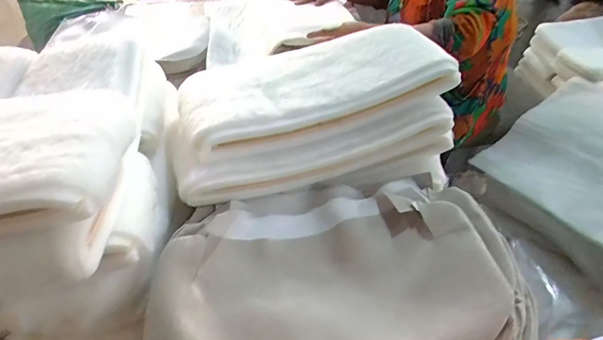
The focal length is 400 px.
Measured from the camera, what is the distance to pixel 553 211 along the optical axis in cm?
101.9

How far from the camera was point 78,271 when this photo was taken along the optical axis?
1.318ft

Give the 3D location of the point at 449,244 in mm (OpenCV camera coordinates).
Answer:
(201, 101, 537)

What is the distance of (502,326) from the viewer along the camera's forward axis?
47.1 centimetres

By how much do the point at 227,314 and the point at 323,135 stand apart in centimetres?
29.8

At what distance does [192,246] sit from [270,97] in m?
0.267

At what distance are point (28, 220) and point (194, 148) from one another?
249 millimetres

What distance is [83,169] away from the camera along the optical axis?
1.305ft

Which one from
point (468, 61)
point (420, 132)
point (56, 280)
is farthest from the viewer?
point (468, 61)

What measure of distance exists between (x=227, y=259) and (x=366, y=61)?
1.306 feet

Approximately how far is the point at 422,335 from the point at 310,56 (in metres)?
0.497

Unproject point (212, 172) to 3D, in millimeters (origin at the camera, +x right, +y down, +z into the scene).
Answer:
(-133, 4, 593)

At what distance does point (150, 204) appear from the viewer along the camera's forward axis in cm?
53.8

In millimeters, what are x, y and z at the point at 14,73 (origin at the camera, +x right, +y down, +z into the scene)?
(-457, -154, 630)

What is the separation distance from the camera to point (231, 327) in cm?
48.8

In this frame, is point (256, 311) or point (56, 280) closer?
point (56, 280)

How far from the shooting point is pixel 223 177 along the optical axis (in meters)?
0.599

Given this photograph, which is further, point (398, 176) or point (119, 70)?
point (398, 176)

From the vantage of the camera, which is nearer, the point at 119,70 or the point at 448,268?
the point at 448,268

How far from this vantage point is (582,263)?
104.1 cm

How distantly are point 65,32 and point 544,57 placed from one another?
1714mm

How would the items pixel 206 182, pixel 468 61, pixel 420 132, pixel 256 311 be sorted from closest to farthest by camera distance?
1. pixel 256 311
2. pixel 206 182
3. pixel 420 132
4. pixel 468 61

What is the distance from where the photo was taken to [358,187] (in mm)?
706
